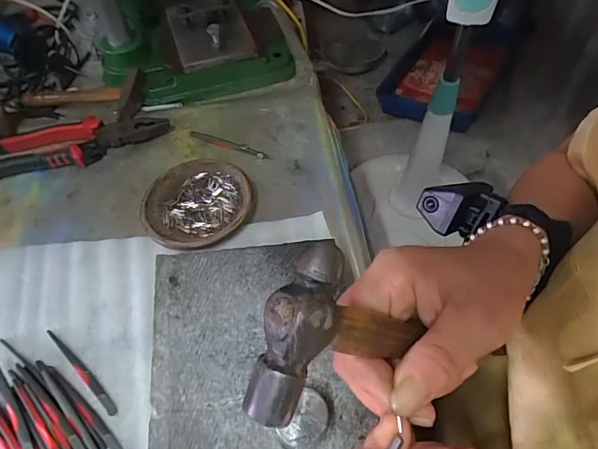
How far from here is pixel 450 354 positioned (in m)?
0.188

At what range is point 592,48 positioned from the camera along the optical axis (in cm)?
93.4

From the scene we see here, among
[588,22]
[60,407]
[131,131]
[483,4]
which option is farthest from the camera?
[588,22]

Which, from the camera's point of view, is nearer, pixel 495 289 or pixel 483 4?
pixel 495 289

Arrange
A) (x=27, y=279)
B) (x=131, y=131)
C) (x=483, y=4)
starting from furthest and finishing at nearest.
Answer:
(x=483, y=4) → (x=131, y=131) → (x=27, y=279)

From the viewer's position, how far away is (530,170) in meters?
0.360

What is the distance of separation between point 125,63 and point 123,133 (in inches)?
5.06

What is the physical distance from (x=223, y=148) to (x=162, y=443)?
0.331 m

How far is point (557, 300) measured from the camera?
9.90 inches

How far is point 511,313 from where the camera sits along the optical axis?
8.03 inches

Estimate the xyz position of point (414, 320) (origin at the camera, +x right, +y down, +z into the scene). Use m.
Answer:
(0.055, 0.046, 0.208)

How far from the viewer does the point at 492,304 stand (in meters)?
0.204

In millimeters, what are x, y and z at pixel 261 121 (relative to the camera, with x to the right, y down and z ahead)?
(-48, -129, 536)

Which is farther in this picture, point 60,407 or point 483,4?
point 483,4

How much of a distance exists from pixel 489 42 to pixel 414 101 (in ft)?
0.996

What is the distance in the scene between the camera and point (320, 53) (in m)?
1.540

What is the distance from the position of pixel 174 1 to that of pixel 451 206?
26.22 inches

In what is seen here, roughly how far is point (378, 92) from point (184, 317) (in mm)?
1166

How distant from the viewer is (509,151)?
1.185 m

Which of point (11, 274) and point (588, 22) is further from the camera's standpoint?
point (588, 22)

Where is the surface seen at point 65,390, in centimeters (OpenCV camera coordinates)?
(-19.2, 13.6, 34.9)

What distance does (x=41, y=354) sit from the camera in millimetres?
371

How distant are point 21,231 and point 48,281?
0.084 metres
